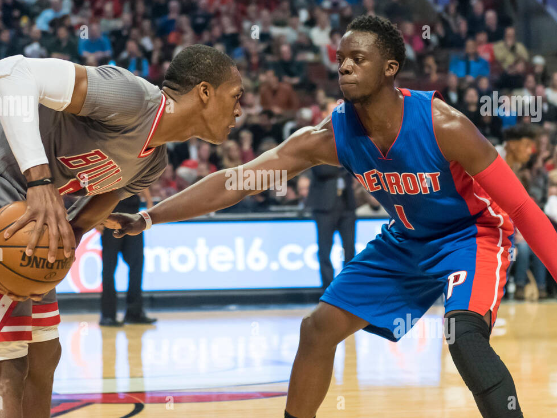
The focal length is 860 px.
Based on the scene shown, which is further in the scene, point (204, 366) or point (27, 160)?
point (204, 366)

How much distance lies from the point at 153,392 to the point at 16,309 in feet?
8.14

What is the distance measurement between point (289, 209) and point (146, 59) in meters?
3.88

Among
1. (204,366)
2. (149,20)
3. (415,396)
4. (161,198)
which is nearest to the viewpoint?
(415,396)

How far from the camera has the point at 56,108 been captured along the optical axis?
2.87 meters

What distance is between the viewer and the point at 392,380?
18.7ft

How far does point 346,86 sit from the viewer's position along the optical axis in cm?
320

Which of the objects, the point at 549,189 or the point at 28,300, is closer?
the point at 28,300

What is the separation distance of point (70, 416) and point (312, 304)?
16.6 ft

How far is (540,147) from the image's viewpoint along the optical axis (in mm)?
11066

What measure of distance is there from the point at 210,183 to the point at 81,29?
341 inches

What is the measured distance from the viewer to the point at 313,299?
9.44 metres

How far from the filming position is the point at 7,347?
2.87 meters

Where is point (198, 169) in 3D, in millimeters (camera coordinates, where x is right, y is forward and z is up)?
(-959, 10274, 476)

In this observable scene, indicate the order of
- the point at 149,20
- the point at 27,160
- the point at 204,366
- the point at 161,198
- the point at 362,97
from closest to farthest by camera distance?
the point at 27,160 < the point at 362,97 < the point at 204,366 < the point at 161,198 < the point at 149,20

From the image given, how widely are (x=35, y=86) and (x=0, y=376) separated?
96 cm

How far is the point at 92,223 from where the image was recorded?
3.40m

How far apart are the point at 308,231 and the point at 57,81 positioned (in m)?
6.70

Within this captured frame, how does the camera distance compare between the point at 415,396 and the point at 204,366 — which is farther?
the point at 204,366

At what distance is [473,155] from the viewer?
3.14 metres

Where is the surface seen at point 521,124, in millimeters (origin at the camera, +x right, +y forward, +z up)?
(3274, 11697, 1135)

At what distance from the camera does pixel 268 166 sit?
140 inches

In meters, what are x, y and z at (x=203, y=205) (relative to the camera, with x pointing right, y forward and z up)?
(-0.31, 3.61, 0.02)
